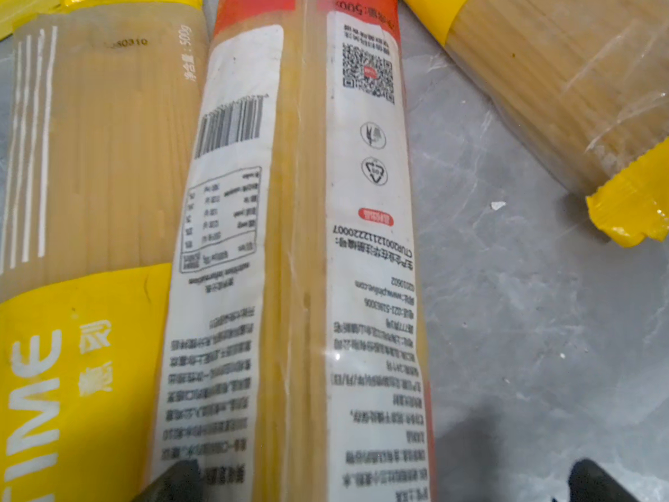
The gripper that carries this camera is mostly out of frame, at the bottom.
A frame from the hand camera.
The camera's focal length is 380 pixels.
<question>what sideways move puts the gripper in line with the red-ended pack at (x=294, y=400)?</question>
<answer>left by 0.022 metres</answer>
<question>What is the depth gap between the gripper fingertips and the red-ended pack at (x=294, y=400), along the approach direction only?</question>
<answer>approx. 0.008 metres</answer>
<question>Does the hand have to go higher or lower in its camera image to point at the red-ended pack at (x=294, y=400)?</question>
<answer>up</answer>
